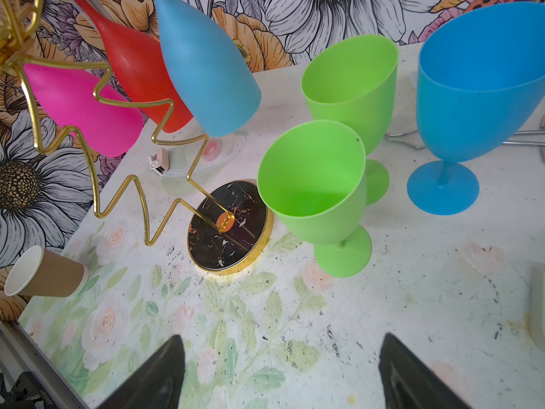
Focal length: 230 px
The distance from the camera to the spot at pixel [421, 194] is 0.286 metres.
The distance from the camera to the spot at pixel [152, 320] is 0.374 metres.
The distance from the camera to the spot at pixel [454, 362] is 0.203 metres.
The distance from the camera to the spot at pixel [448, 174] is 0.264 metres.
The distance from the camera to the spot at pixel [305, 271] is 0.305 metres.
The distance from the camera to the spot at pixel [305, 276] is 0.301 metres.
